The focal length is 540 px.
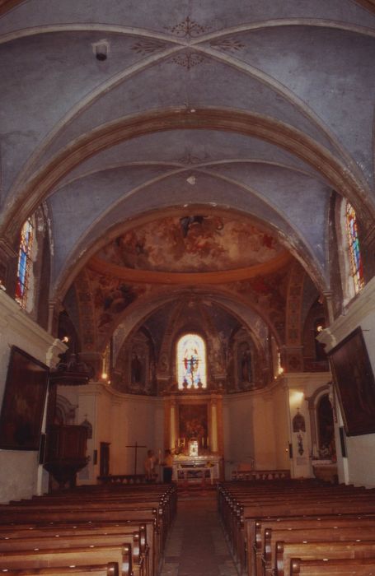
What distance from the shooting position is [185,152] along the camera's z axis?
13.6 metres

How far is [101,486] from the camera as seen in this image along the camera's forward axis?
1522cm

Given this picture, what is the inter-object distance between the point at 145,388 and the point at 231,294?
25.9 ft

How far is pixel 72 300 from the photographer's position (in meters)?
21.1

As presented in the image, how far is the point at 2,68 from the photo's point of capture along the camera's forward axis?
9.26m

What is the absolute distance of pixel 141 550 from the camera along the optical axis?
5113 millimetres

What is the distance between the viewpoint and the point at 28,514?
23.7 feet

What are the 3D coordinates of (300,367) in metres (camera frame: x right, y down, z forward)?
(4.31, 3.04, 20.47)

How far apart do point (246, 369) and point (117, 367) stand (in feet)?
21.3

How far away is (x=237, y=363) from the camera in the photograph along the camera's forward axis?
26953 millimetres

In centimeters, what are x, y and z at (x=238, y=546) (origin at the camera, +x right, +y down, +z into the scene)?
(75, 379, 783)

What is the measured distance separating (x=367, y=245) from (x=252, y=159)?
12.7ft

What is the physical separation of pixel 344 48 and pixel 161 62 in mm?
3267

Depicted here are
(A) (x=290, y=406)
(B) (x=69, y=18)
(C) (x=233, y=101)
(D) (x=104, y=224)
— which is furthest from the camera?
(A) (x=290, y=406)

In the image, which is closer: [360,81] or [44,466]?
[360,81]

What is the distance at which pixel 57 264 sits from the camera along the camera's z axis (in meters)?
14.6

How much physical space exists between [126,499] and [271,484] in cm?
563

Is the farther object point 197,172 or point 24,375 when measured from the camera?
point 197,172

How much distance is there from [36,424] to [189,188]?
7.66 m

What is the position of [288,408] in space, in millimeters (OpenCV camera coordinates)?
(3816, 4582, 20344)

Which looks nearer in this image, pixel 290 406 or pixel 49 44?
pixel 49 44

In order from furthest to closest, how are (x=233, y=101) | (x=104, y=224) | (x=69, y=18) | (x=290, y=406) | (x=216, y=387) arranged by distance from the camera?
1. (x=216, y=387)
2. (x=290, y=406)
3. (x=104, y=224)
4. (x=233, y=101)
5. (x=69, y=18)

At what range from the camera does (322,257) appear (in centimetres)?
1444
